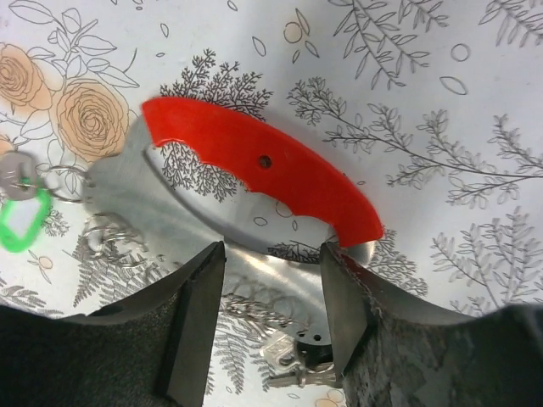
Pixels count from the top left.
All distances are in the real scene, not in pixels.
### I'm wondering how far point 288,184 is from point 38,87. A rough figure will do.
12 centimetres

### Need the closer of point 463,101 and point 38,87 to the camera.
point 463,101

### Camera-to-point 141,53 range? A rough figure will do.
14 centimetres

